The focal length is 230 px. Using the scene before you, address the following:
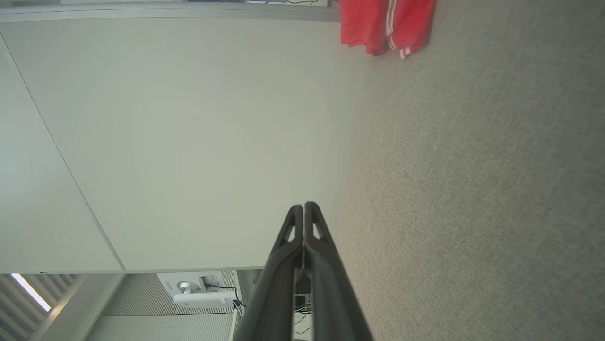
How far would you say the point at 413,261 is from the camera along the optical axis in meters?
0.232

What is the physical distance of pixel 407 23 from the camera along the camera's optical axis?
20.3cm

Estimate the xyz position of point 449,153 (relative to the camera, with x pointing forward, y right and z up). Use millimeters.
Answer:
(178, 113, 28)

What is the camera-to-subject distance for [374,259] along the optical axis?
33.8 cm

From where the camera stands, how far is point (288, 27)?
629mm

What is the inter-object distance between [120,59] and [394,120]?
0.776 meters

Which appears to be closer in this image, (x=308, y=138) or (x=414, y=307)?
(x=414, y=307)

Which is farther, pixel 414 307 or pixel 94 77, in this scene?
pixel 94 77

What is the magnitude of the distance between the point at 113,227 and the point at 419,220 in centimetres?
111.5

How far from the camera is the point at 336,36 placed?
2.076ft

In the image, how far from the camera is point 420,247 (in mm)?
219

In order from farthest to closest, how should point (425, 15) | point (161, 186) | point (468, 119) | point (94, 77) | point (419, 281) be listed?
point (161, 186) → point (94, 77) → point (419, 281) → point (425, 15) → point (468, 119)

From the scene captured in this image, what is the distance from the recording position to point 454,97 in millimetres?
171

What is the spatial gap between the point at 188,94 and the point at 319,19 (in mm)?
437

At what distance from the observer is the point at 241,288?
127.2cm

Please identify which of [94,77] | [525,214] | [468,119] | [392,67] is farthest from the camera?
[94,77]

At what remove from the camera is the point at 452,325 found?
0.185 metres

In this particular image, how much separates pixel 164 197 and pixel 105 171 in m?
0.204

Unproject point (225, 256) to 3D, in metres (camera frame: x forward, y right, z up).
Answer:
(1.058, -0.349, -0.306)

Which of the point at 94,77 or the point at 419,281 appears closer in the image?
the point at 419,281

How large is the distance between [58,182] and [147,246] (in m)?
0.383

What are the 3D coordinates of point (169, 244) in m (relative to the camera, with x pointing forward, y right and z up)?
(0.987, -0.565, -0.234)

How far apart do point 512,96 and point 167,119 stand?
0.832 meters
